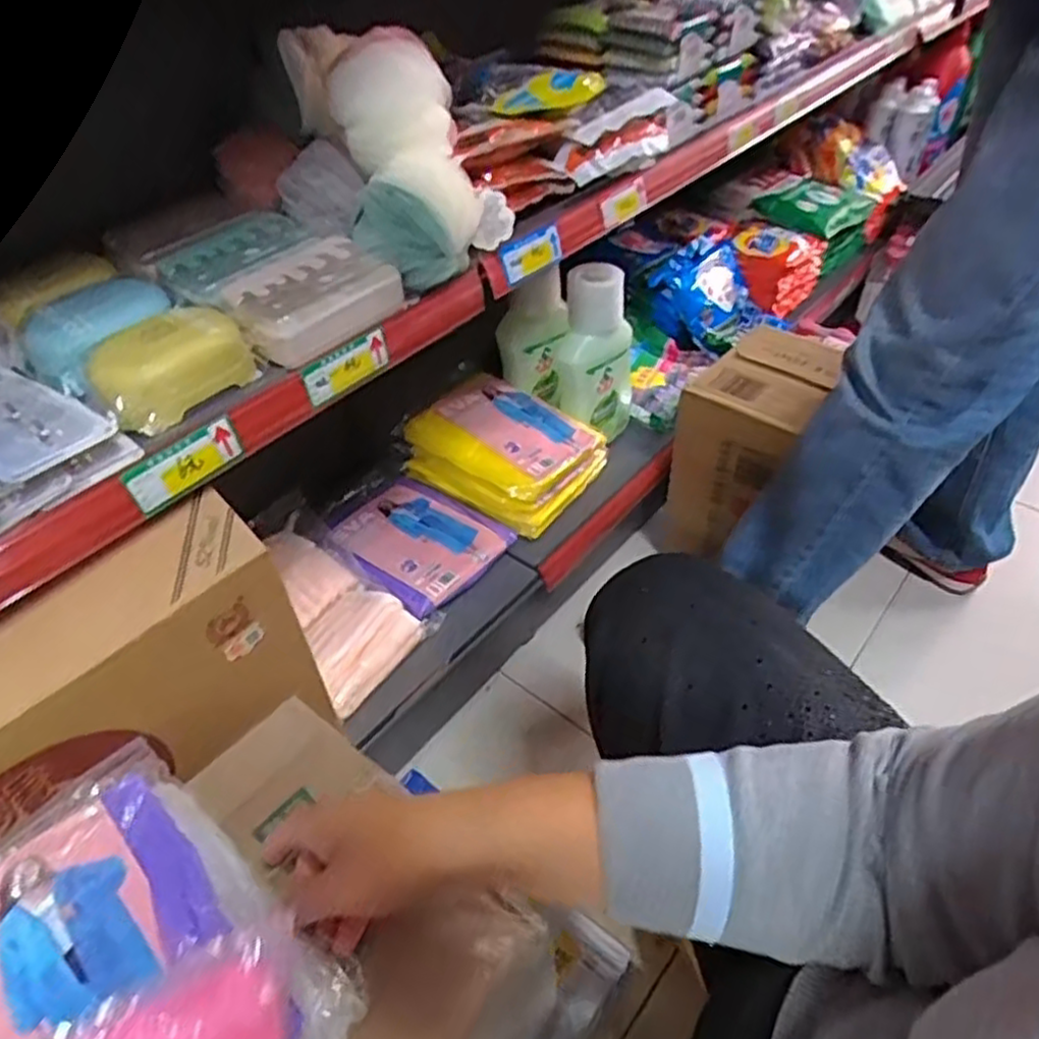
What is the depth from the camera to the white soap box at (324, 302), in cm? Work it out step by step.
Edges: (250, 344), (392, 266)
Real span parallel to the image plane ≈ 14.1 cm
Span in pixels = sqrt((392 - 250)^2 + (344 - 266)^2) = 162 px
Focal length ≈ 740 px
Distance from the camera = focal length * real span / span in pixels = 740 * 14.1 / 162 = 64.4 cm
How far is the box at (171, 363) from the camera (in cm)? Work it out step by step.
Edges: (100, 402), (237, 325)
Real span parallel to the image plane ≈ 12.3 cm
Span in pixels = sqrt((237 - 100)^2 + (402 - 325)^2) = 157 px
Distance from the camera = focal length * real span / span in pixels = 740 * 12.3 / 157 = 58.0 cm
